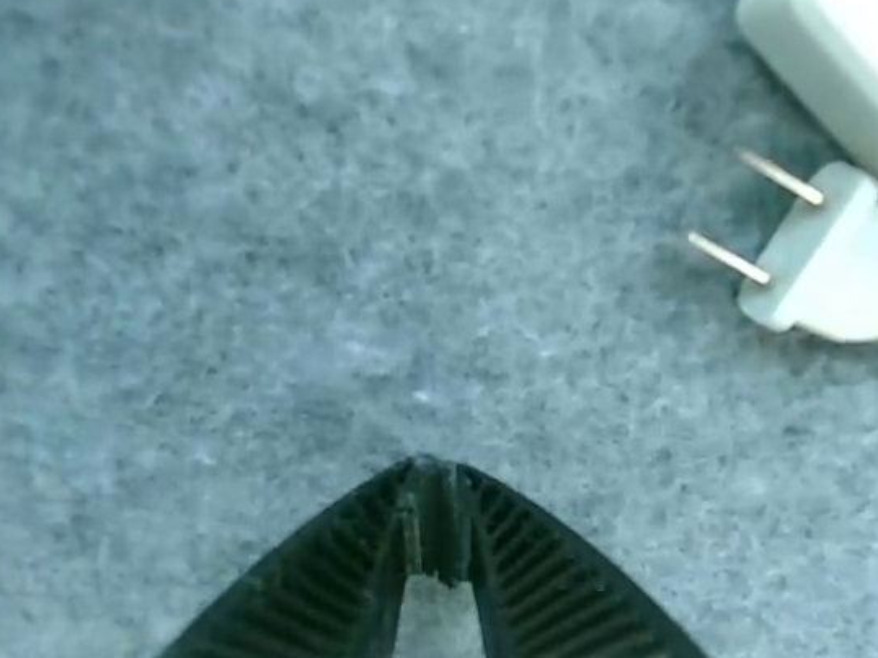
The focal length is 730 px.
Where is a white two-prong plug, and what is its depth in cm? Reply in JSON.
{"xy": [844, 275], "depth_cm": 10.1}
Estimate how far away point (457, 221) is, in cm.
10.9
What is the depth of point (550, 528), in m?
0.103
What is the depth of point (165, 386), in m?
0.115
